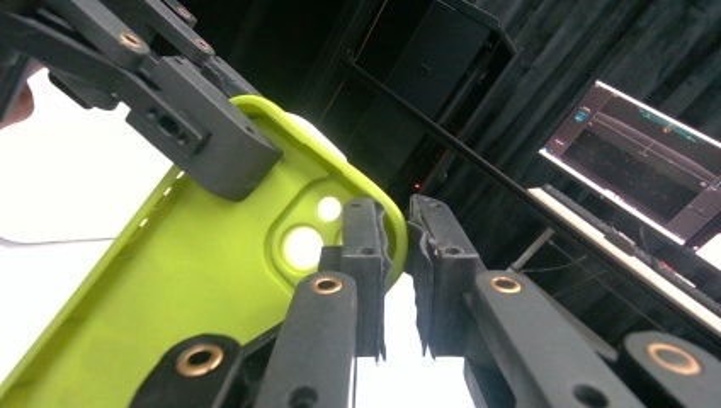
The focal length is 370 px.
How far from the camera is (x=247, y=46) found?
3.961 ft

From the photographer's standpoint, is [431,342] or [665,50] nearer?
[431,342]

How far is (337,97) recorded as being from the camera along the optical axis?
4.931ft

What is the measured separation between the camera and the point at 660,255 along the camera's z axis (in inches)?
55.69

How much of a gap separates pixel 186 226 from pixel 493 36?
1562mm

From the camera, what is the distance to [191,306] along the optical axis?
92 millimetres

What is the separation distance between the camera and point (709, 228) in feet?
4.192

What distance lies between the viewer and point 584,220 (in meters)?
1.336

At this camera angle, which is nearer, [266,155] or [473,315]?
[473,315]

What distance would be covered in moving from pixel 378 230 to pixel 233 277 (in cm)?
4.0

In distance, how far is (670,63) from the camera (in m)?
1.526

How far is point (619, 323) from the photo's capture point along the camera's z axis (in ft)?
5.517

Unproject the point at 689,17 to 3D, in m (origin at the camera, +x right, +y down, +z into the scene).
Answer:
(1.330, -0.750, 1.486)

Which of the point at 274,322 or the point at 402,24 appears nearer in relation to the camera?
the point at 274,322

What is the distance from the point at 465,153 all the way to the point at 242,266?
45.43 inches

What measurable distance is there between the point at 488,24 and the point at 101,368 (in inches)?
60.77

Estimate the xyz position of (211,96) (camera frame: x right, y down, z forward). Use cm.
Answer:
(-4.0, -2.9, 10.1)
